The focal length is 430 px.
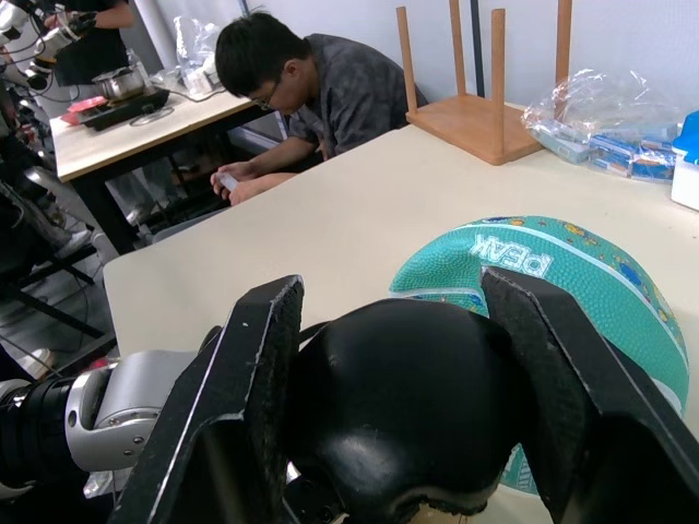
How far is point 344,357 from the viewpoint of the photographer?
0.075 m

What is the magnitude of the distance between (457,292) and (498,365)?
194mm

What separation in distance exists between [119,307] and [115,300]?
0.074ft

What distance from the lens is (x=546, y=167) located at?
0.644 metres

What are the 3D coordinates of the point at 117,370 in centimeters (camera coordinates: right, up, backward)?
(-14.8, -7.0, -27.0)

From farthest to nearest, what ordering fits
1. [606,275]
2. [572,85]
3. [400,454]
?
1. [572,85]
2. [606,275]
3. [400,454]

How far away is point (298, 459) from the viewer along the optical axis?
0.072 meters

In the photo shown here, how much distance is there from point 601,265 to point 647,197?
0.397m

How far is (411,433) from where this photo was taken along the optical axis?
2.56 inches

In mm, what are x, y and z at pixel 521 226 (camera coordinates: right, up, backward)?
(98, 19, -246)

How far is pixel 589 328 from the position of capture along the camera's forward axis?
6.6 cm

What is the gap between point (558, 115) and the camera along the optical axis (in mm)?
654

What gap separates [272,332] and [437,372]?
28 mm

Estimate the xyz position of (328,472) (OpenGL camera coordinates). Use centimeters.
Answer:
(-0.4, -3.3, -6.7)

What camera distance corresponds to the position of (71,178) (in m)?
1.250

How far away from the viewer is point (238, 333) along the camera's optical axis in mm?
69

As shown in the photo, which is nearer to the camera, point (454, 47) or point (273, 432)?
point (273, 432)

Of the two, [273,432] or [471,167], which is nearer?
[273,432]

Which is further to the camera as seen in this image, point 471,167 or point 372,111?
point 372,111

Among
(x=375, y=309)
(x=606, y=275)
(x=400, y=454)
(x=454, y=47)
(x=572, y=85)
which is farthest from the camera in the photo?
(x=454, y=47)

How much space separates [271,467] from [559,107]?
0.720 metres

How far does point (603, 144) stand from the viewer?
22.86 inches
